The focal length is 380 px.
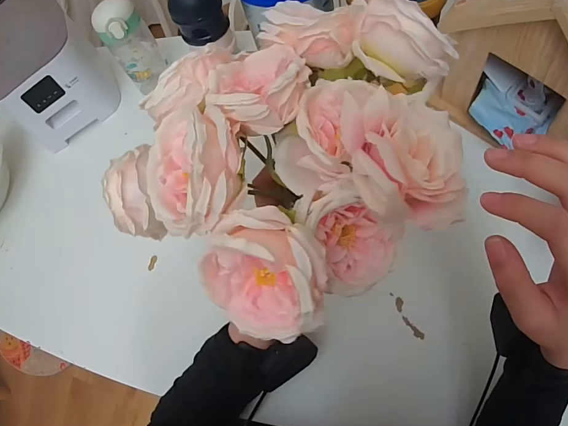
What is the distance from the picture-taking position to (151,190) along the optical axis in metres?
0.225

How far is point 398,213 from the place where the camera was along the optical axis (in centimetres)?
18.3

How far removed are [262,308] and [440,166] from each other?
13.1 cm

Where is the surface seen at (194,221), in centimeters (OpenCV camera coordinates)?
(-4.8, 0.4, 19.6)

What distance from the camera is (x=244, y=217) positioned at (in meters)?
0.196

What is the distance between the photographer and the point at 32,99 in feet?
1.549

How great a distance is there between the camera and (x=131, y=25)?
460 millimetres

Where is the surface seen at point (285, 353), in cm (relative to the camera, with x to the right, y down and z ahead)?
(0.3, 13.5, 34.6)

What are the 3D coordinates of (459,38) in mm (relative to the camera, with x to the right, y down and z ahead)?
(209, -201, 371)

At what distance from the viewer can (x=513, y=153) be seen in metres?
0.150

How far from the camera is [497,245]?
6.15 inches

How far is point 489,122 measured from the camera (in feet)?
1.362

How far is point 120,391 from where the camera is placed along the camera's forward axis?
119.7cm
